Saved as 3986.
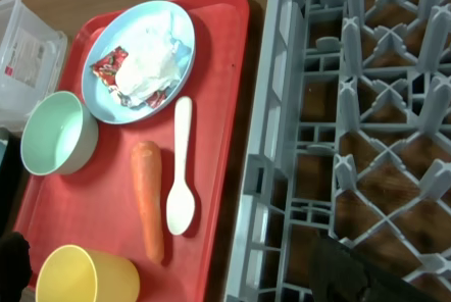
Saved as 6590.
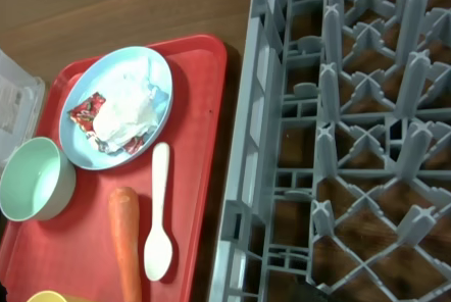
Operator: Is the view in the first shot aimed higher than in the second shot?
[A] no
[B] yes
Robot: [A] no
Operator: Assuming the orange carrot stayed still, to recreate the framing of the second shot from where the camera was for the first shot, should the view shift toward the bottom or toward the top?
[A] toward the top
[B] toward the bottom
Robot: [A] toward the top
